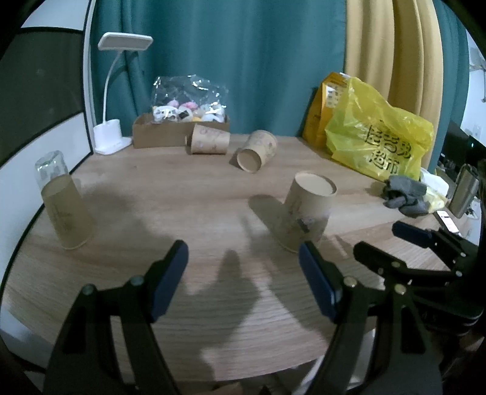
1. When the white lamp is spotted before the paper cup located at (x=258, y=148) during a straight side-to-side glance across the photo, toward which side, left or right, is the glance moving? Format: JSON
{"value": "right"}
2. If the image is cropped to the columns between its left edge and the paper cup's center, is the white lamp's center inside the crop? Format: JSON
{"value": "yes"}
3. Where would you grab the yellow plastic bag located at (x=380, y=140), its left or right side, to pull it in toward the middle of the image? Format: JSON
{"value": "left"}
